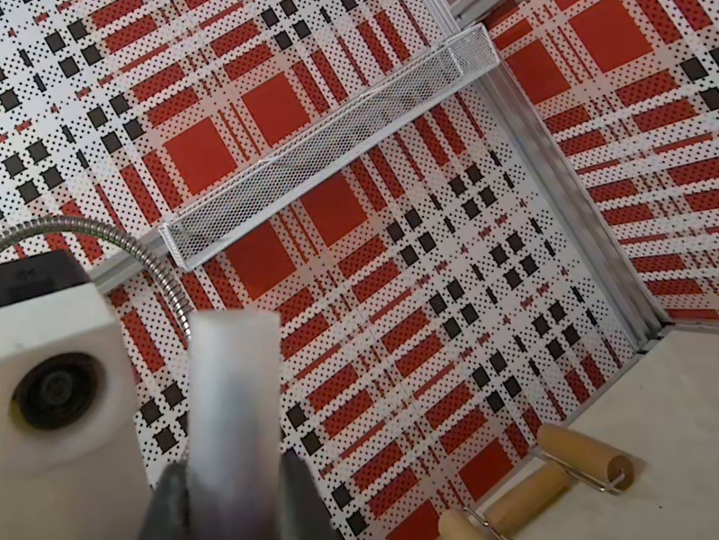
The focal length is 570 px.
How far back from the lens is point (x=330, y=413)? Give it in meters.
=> Its depth is about 0.725 meters.
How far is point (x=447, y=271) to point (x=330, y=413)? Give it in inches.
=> About 8.9 inches, straight-line.
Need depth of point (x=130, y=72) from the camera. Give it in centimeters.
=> 63.1 centimeters or so.
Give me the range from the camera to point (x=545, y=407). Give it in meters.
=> 0.837 meters.
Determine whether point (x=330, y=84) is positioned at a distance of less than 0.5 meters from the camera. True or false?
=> False.
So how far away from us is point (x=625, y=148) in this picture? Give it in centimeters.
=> 75.4 centimeters, roughly.
